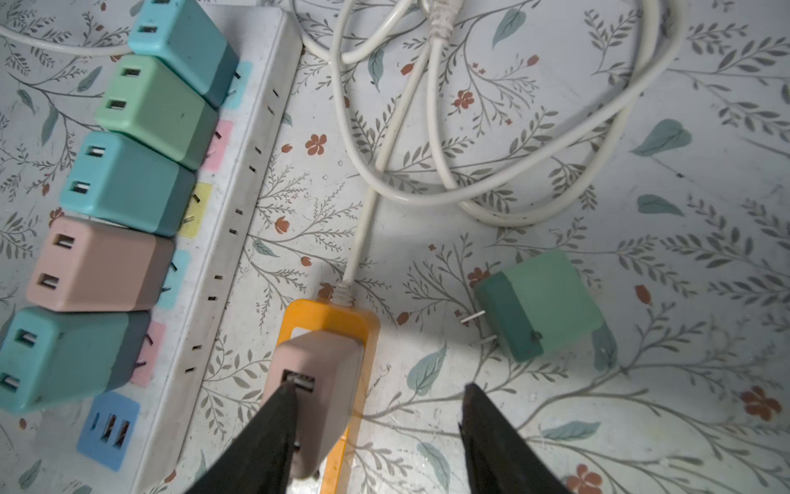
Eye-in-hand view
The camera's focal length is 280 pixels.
If a spotlight crossed the photo starting at the right edge, would it light the white power strip after or before lighting the centre?
[A] before
[B] after
[B] after
Relative to the gripper, which way, left or right in the camera view, is the white power strip's sideways misalignment?
[A] right
[B] left
[B] left
Moving the mint green plug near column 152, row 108 the least distance sideways to touch a side border, which border, left or right, would it touch?
[A] right
[B] left
[B] left
Suppose another picture is butted against this photo's right edge. Is the mint green plug nearer that shared border than the opposite edge?
[A] no
[B] yes
[A] no
